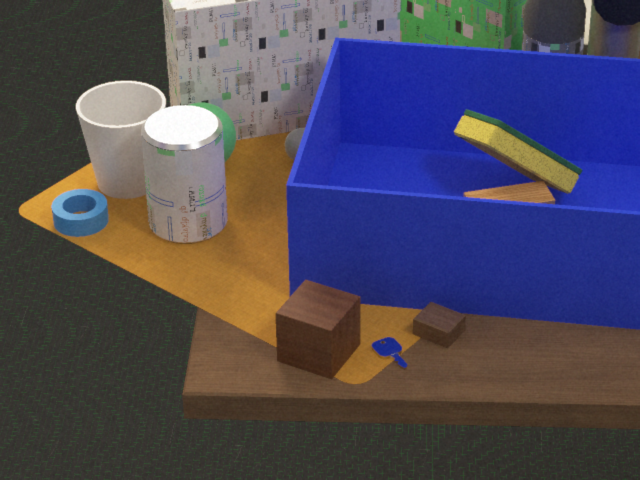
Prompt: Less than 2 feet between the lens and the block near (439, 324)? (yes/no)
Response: no

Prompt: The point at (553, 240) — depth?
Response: 4.9 feet

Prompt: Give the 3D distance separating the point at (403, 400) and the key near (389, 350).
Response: 0.2 feet

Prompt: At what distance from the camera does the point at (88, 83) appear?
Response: 11.8 feet

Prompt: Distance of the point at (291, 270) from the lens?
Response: 5.1 feet

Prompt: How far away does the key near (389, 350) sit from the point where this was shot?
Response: 5.0 feet

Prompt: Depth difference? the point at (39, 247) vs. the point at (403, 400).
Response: 5.5 feet

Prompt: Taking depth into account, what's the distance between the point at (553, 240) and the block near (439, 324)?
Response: 0.4 feet

